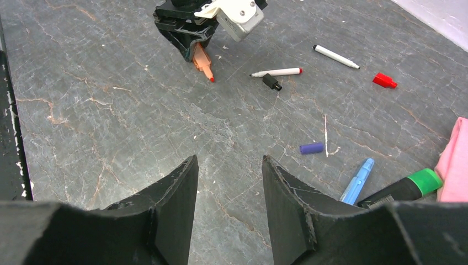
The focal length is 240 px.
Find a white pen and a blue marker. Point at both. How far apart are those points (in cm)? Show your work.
White pen: at (276, 72), depth: about 38.8 cm
Blue marker: at (357, 180), depth: about 28.9 cm
Gap in the image plane: about 17.6 cm
Depth gap = 38.8 - 28.9 = 9.9 cm
Total distance = sqrt(gap in the image plane^2 + depth gap^2) = sqrt(17.6^2 + 9.9^2) = 20.2 cm
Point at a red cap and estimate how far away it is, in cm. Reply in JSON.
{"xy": [384, 80], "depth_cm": 37.1}
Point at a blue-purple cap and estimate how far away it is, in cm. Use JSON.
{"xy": [311, 148], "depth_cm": 32.4}
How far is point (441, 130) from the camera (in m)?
0.340
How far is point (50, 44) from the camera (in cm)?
44.4
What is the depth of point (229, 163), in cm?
32.6
